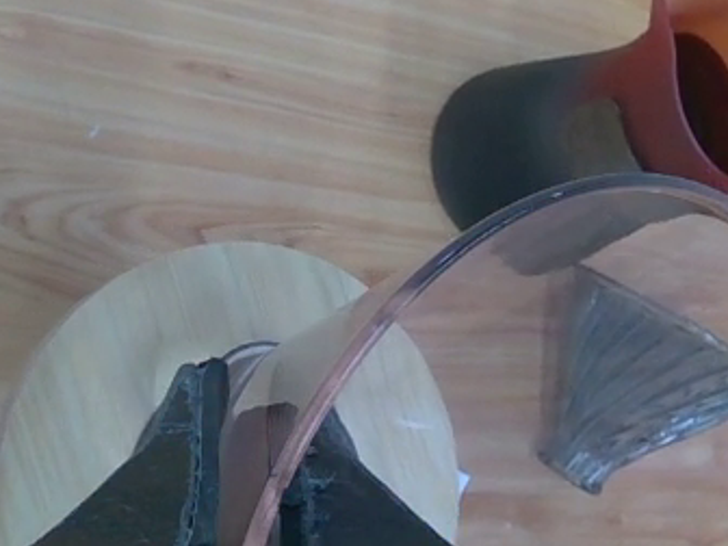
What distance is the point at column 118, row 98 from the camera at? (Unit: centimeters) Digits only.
36.2
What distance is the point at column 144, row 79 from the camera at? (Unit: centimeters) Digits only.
36.8
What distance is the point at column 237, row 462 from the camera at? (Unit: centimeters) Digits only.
10.3
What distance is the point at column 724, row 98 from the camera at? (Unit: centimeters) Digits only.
38.6
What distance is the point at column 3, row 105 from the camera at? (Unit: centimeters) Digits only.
33.8
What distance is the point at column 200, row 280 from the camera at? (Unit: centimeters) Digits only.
21.7
